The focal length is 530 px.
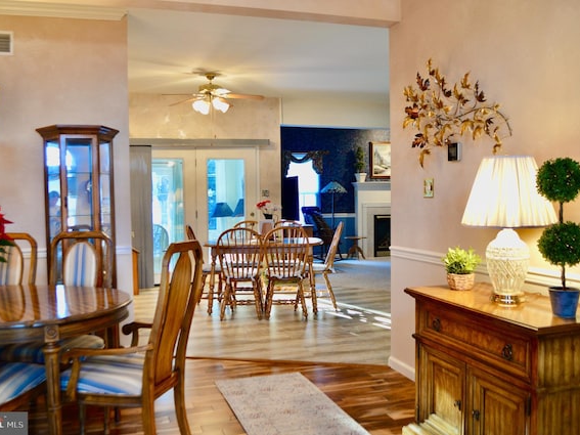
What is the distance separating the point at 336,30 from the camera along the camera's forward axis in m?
4.76

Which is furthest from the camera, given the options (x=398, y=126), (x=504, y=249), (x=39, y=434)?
(x=398, y=126)

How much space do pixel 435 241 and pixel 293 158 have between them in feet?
24.5

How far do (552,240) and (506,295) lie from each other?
0.34 m

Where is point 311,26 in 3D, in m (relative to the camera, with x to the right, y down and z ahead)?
(0.19, -1.66, 4.64)

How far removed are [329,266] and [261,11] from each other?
3098 millimetres

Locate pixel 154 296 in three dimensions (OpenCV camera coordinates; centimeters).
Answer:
(-174, 101, 686)

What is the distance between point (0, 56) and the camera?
3.84 metres

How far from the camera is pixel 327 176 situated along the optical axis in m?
10.8

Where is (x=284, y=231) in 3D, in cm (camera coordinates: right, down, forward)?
(-7, 21, 775)

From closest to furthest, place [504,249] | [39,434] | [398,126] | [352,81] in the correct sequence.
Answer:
[504,249] → [39,434] → [398,126] → [352,81]

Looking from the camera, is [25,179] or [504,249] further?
[25,179]

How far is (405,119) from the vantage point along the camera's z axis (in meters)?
3.40

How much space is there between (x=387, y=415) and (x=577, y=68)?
200 centimetres

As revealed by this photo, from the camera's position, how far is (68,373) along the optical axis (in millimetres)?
2279

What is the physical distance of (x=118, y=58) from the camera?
4088 mm

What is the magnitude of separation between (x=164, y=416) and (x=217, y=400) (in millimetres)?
350

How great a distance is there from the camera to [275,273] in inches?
213

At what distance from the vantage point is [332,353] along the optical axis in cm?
422

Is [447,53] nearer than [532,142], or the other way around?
[532,142]

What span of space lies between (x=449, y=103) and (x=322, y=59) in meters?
3.01

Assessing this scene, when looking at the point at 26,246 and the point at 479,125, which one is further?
the point at 26,246

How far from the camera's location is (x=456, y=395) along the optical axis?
7.55 feet
